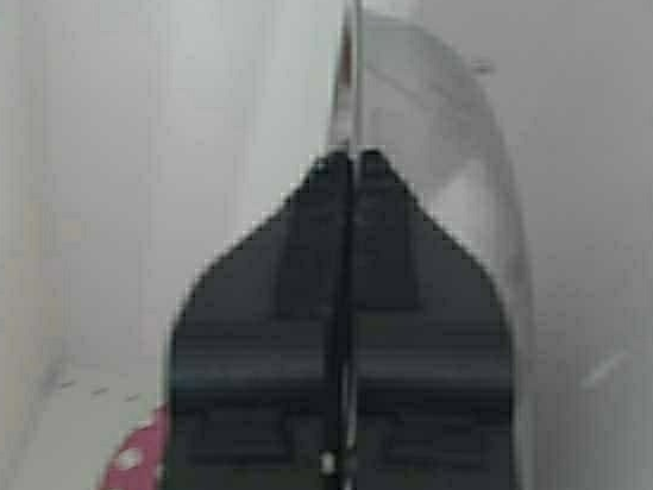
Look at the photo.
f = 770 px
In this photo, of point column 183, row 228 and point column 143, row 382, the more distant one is point column 143, row 382.
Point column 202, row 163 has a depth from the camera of 52.5 centimeters.
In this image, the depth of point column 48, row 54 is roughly 47.0 centimeters.
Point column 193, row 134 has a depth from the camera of 50.5 centimeters.
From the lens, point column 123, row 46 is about 45.9 centimeters away.
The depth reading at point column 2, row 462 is 59.1 centimeters.
